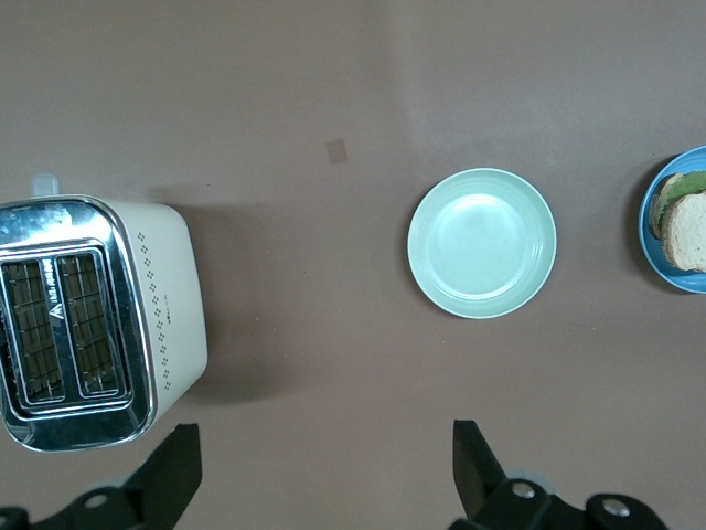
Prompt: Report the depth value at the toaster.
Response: about 43.7 cm

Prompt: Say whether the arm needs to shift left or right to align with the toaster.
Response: left

